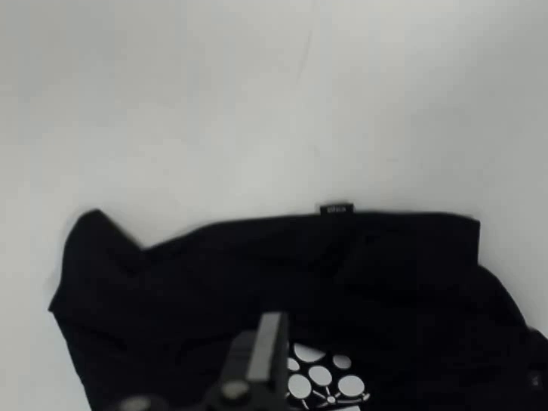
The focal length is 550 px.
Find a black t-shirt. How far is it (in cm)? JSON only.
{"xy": [394, 303], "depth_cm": 40.8}
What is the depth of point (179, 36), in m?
0.395
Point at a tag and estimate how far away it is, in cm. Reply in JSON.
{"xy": [343, 206], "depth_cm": 42.0}
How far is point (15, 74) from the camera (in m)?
0.426
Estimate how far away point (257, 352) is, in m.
0.134
